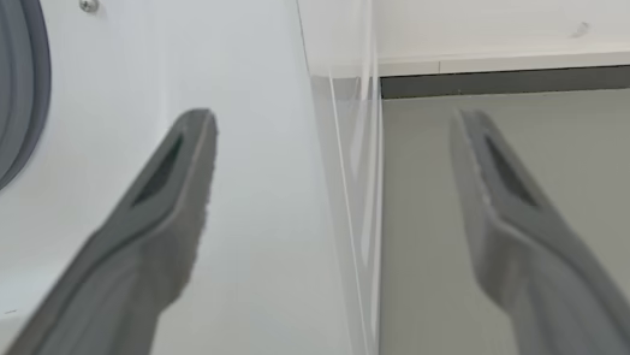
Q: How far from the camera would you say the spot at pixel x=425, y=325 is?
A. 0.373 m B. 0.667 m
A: B
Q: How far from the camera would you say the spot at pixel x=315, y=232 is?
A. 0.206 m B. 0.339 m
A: B
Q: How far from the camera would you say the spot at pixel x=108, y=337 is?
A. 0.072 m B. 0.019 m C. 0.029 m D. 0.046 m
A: A
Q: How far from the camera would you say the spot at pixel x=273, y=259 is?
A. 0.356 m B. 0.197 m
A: A
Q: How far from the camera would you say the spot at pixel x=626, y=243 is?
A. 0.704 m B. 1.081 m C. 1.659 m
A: A
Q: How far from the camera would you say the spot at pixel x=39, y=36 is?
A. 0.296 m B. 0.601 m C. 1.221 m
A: A
